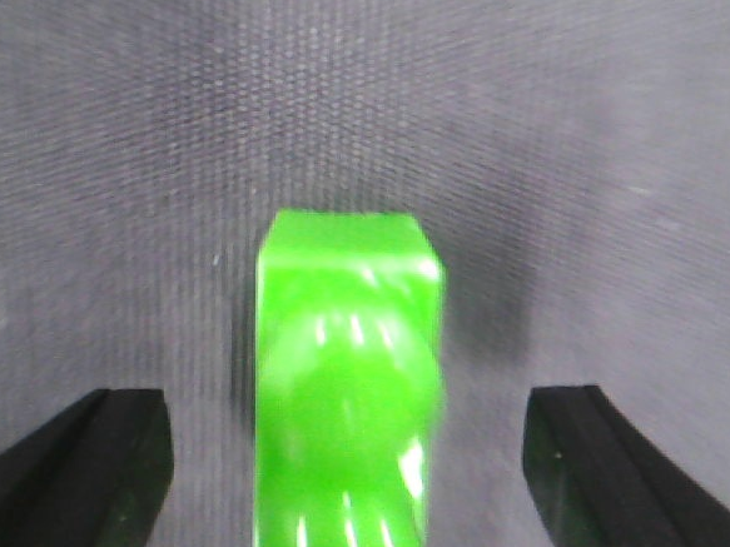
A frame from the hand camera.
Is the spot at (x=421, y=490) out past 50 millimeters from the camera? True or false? true
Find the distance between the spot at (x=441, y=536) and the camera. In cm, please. 15.3 centimeters
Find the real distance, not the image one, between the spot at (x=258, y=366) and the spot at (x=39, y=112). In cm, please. 7.2 centimeters
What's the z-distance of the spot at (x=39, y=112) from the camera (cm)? 12.3 centimeters
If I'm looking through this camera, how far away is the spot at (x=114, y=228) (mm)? 130 millimeters
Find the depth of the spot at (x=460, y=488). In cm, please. 14.9 centimeters
